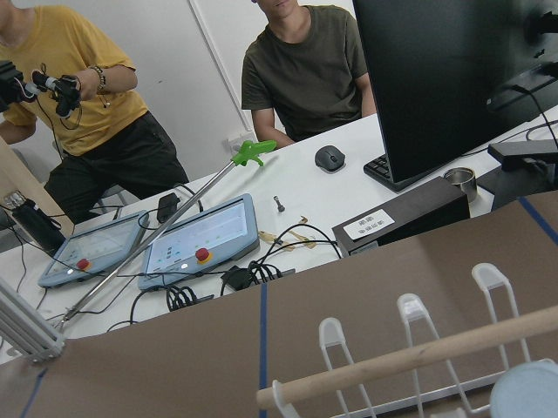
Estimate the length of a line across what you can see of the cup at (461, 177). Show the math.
Actual size ≈ 6.5 cm
Edge pixels: (452, 168), (476, 192)
Apparent size = √((476 − 452)² + (192 − 168)²) = 34 px
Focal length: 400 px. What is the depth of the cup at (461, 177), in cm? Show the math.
Distance from the camera = focal length × actual size / apparent size = 400 × 6.5 / 34 = 76.5 cm
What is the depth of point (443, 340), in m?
0.268
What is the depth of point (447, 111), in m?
0.616
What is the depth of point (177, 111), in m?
2.427
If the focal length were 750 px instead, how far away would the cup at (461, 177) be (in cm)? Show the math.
Distance from the camera = focal length × actual size / apparent size = 750 × 6.5 / 34 = 143.4 cm
